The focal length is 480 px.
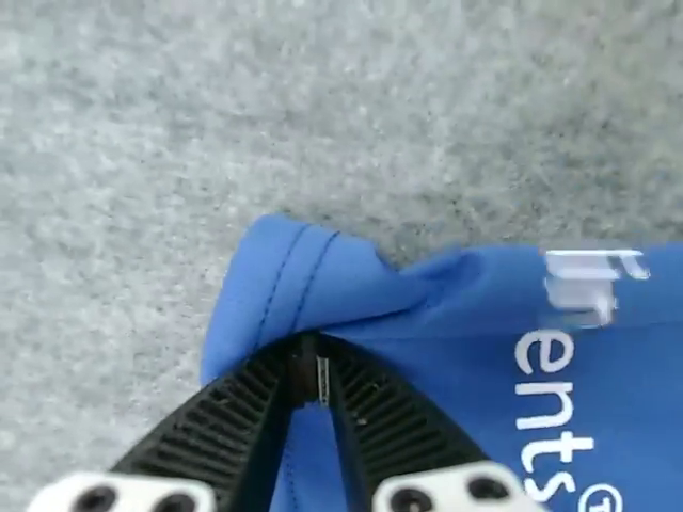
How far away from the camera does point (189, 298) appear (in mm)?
116

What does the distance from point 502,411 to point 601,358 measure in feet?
0.084

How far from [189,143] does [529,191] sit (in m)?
0.073

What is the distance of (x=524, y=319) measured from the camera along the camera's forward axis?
0.111 m

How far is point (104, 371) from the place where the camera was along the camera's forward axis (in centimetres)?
12.3

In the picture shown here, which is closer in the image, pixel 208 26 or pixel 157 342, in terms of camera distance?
pixel 208 26

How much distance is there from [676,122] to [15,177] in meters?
0.140

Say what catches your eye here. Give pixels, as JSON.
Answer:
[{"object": "blue shirt", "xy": [448, 321]}]

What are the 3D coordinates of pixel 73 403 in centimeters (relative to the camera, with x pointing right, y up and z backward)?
(-6.6, -3.9, -12.6)

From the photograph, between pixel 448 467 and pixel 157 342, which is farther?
pixel 157 342

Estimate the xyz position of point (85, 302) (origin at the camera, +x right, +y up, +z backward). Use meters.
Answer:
(-0.058, -0.012, -0.117)

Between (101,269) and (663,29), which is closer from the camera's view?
(663,29)

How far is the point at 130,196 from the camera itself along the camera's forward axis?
10.8 centimetres

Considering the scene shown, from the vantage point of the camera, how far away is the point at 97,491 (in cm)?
7.4

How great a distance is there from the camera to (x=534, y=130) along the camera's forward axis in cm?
10.0

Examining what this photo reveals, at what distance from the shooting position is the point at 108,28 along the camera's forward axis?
0.316ft

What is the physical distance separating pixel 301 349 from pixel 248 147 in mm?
48

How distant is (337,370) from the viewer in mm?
110
